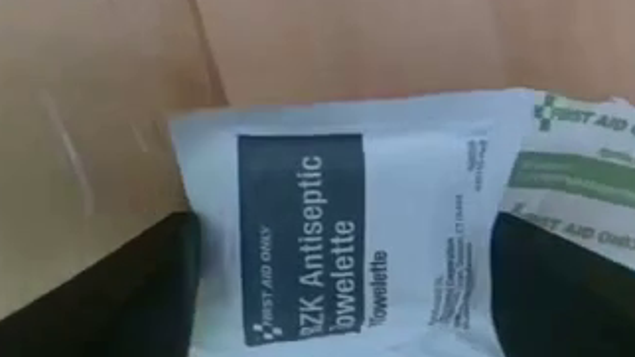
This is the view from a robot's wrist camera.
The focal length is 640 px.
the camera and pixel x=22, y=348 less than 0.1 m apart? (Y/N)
Y.
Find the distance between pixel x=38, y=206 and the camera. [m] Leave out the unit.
0.109
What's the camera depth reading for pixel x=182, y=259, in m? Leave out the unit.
0.093
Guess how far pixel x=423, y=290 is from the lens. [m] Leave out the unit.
0.117
